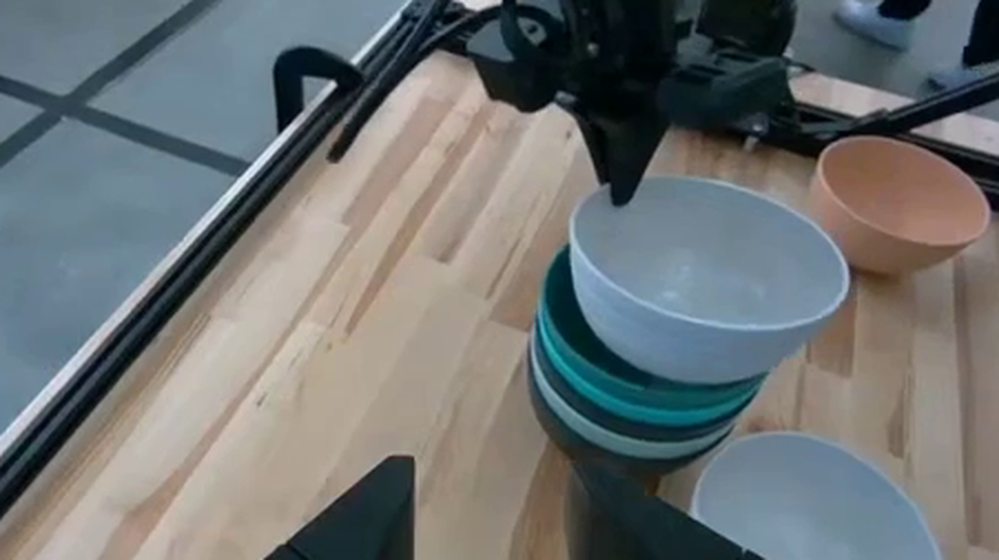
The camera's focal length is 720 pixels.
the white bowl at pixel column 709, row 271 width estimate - 144 millimeters
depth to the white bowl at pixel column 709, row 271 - 447 millimeters
